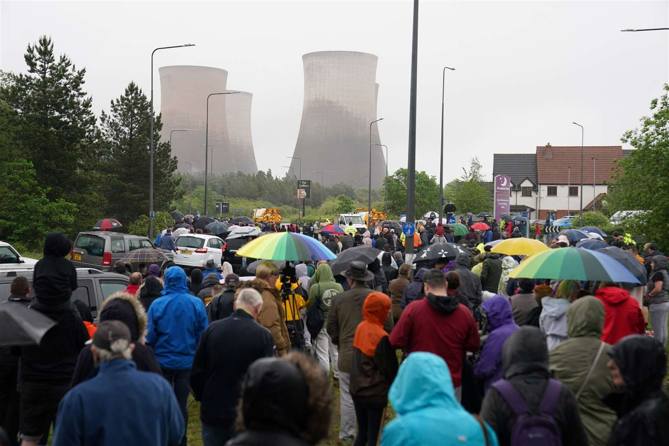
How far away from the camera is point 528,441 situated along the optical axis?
10.1 ft

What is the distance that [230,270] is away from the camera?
40.2ft

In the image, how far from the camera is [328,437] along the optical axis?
251cm

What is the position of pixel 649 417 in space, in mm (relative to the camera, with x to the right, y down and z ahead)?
(1325, 818, 2820)

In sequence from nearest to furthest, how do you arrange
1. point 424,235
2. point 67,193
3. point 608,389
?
point 608,389 → point 424,235 → point 67,193

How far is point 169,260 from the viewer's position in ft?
55.2

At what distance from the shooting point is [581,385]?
3.98 meters

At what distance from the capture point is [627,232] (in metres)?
19.5

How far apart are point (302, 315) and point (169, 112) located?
61.3m

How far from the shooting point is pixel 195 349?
5121mm

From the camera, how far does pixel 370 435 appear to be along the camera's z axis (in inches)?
206

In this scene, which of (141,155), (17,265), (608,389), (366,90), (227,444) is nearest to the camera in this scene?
(227,444)

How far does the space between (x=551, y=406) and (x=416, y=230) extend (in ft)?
68.6

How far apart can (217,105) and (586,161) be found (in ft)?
127

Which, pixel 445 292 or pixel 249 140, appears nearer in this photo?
pixel 445 292

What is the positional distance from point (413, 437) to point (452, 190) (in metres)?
53.9

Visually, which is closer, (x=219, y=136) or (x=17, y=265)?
(x=17, y=265)

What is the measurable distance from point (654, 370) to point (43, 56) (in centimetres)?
3492

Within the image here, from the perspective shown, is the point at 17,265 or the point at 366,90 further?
the point at 366,90

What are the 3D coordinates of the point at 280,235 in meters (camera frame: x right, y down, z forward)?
(-0.65, 0.15, 8.09)

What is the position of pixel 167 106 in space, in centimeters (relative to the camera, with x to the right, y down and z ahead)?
(-1667, -1167, 6712)

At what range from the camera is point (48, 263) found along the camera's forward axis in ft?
16.8

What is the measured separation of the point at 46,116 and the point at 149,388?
3240 centimetres
